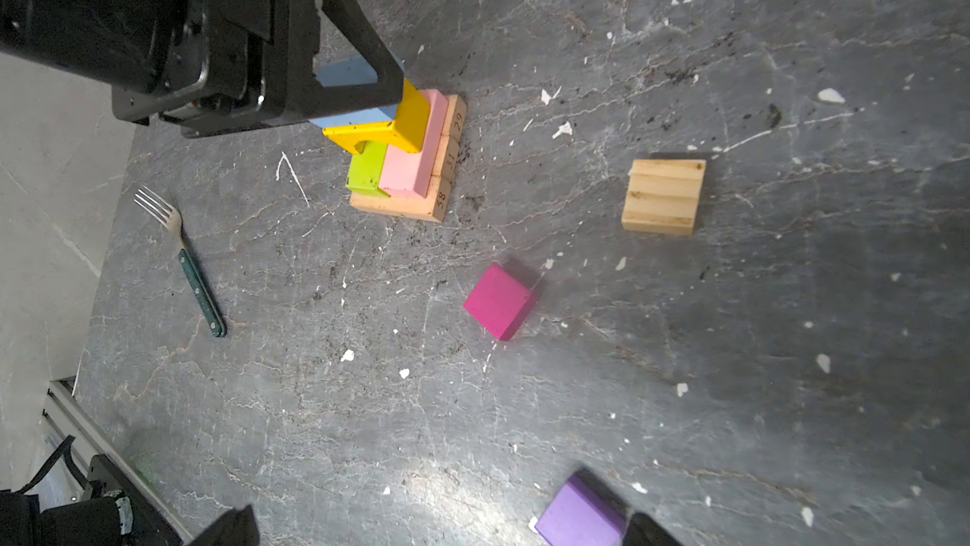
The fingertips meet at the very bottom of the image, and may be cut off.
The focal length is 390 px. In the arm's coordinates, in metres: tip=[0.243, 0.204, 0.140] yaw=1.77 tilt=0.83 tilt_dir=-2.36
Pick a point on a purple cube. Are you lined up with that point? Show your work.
Purple cube: at (577, 525)
Where the gripper would land, going straight down: (564, 452)
Offset right in the picture ≈ 0.008 m
Offset up in the picture ≈ -0.028 m
Picture right, in the arm's axes = (cos(yaw), sin(yaw)) = (cos(1.77), sin(1.77)) = (-0.198, 0.980)
Picture up, in the arm's axes = (-sin(yaw), cos(yaw)) = (-0.980, -0.198)
Move = offset right × picture right + offset up × picture up = 0.008 × (-0.198, 0.980) + (-0.028) × (-0.980, -0.198) = (0.026, 0.013) m
New position = tip + move = (0.243, 0.204) + (0.026, 0.013) = (0.269, 0.217) m
Distance to move = √(0.026² + 0.013²) = 0.029 m
Lined up (within 0.02 m)? 0.029 ≥ 0.02, so no
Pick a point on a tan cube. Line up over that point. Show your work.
Tan cube: at (662, 196)
Where the gripper would land, going straight down: (564, 452)
Offset right in the picture ≈ 0.057 m
Offset up in the picture ≈ 0.111 m
Picture right, in the arm's axes = (cos(yaw), sin(yaw)) = (cos(1.77), sin(1.77)) = (-0.198, 0.980)
Picture up, in the arm's axes = (-sin(yaw), cos(yaw)) = (-0.980, -0.198)
Move = offset right × picture right + offset up × picture up = 0.057 × (-0.198, 0.980) + 0.111 × (-0.980, -0.198) = (-0.120, 0.034) m
New position = tip + move = (0.243, 0.204) + (-0.120, 0.034) = (0.123, 0.238) m
Distance to move = √((-0.120)² + 0.034²) = 0.125 m
Lined up before moving (within 0.02 m)? 0.125 ≥ 0.02, so no
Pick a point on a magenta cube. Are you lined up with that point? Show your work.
Magenta cube: at (500, 302)
Where the gripper would land, going straight down: (564, 452)
Offset right in the picture ≈ -0.025 m
Offset up in the picture ≈ 0.073 m
Picture right, in the arm's axes = (cos(yaw), sin(yaw)) = (cos(1.77), sin(1.77)) = (-0.198, 0.980)
Picture up, in the arm's axes = (-sin(yaw), cos(yaw)) = (-0.980, -0.198)
Move = offset right × picture right + offset up × picture up = -0.025 × (-0.198, 0.980) + 0.073 × (-0.980, -0.198) = (-0.067, -0.039) m
New position = tip + move = (0.243, 0.204) + (-0.067, -0.039) = (0.176, 0.165) m
Distance to move = √((-0.067)² + (-0.039)²) = 0.078 m
Lined up (within 0.02 m)? 0.078 ≥ 0.02, so no
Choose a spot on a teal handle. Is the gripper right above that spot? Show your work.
Teal handle: at (184, 258)
Where the gripper would land, going straight down: (564, 452)
Offset right in the picture ≈ -0.371 m
Offset up in the picture ≈ 0.157 m
Picture right, in the arm's axes = (cos(yaw), sin(yaw)) = (cos(1.77), sin(1.77)) = (-0.198, 0.980)
Picture up, in the arm's axes = (-sin(yaw), cos(yaw)) = (-0.980, -0.198)
Move = offset right × picture right + offset up × picture up = -0.371 × (-0.198, 0.980) + 0.157 × (-0.980, -0.198) = (-0.080, -0.395) m
New position = tip + move = (0.243, 0.204) + (-0.080, -0.395) = (0.163, -0.191) m
Distance to move = √((-0.080)² + (-0.395)²) = 0.403 m
Lined up (within 0.02 m)? 0.403 ≥ 0.02, so no
